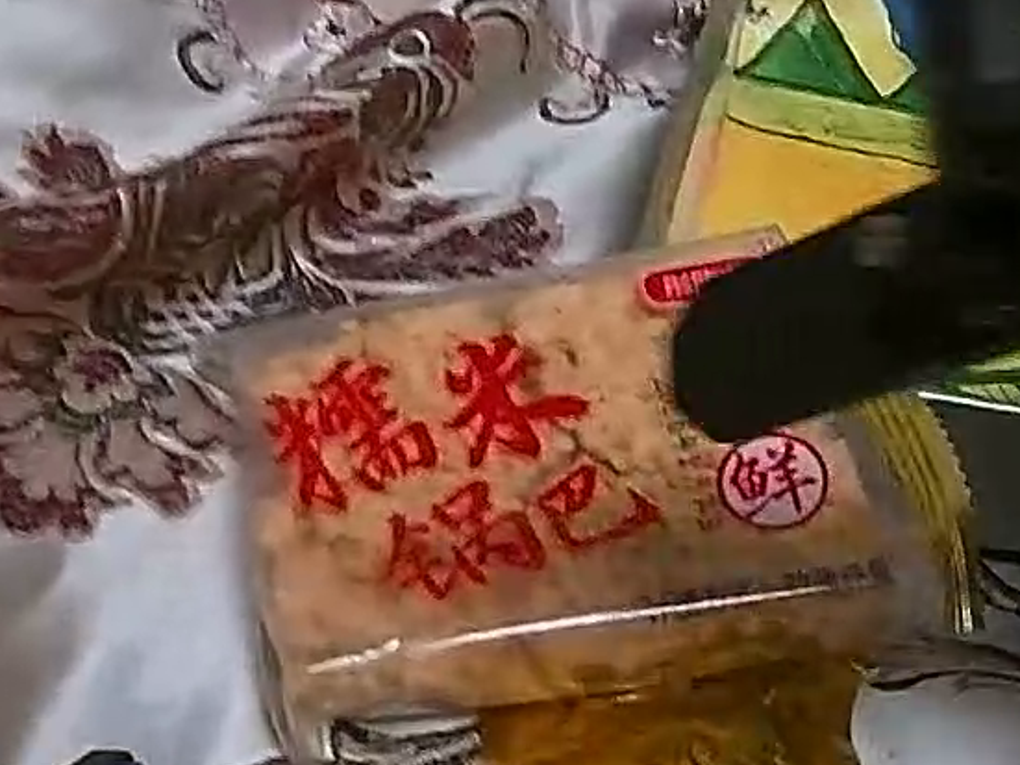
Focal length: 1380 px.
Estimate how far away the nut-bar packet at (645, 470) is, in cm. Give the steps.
True span: about 9.4 cm
Opposite edges: (250, 528), (862, 439)
Span in the image = sqrt((862 - 250)^2 + (528 - 439)^2) = 618 px
Depth = focal length * true span / span in the image = 1380 * 9.4 / 618 = 21.0 cm
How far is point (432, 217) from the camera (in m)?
0.320
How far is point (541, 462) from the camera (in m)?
0.207
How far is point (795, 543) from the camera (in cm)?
19.8
